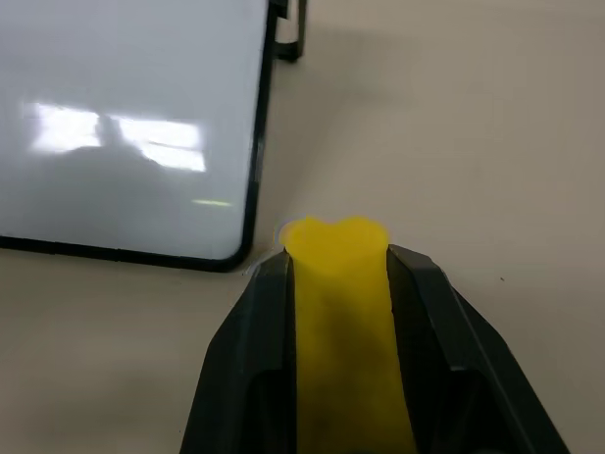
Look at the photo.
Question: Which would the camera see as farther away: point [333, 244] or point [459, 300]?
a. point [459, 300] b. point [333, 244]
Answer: b

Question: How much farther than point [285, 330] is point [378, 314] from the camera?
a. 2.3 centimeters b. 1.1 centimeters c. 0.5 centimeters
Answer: a

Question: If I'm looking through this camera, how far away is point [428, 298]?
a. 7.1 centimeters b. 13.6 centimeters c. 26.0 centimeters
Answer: a

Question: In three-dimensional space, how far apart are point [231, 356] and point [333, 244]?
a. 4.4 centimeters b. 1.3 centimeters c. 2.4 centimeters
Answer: a

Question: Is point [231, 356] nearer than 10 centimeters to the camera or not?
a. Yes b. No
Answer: a

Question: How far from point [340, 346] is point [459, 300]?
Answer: 2.9 centimeters

